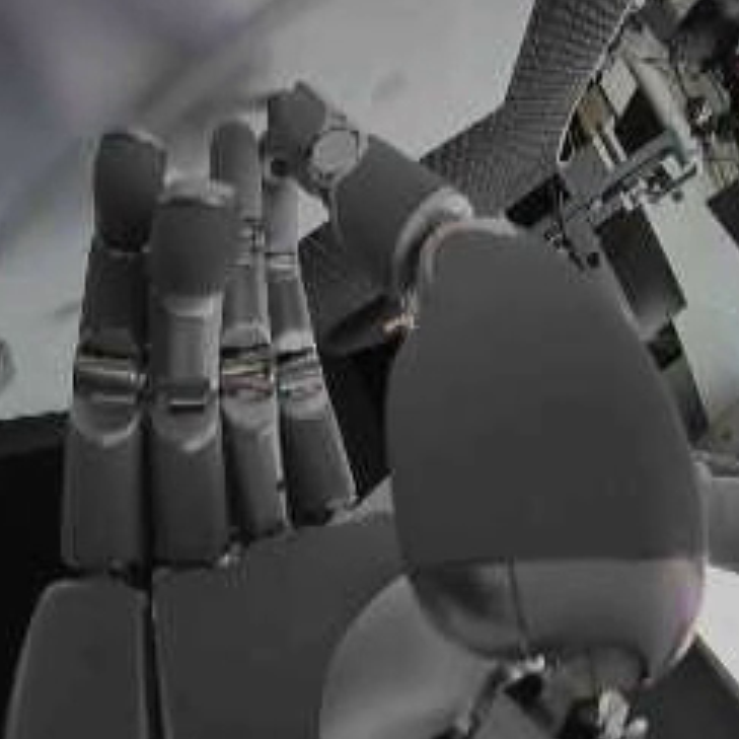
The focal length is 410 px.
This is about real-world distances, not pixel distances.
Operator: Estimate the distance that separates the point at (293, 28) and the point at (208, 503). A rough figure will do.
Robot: Looks like 100 millimetres.
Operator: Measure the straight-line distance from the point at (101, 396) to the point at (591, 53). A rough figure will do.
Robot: Looks like 333 millimetres.
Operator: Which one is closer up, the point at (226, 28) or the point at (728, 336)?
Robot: The point at (226, 28) is the nearer one.
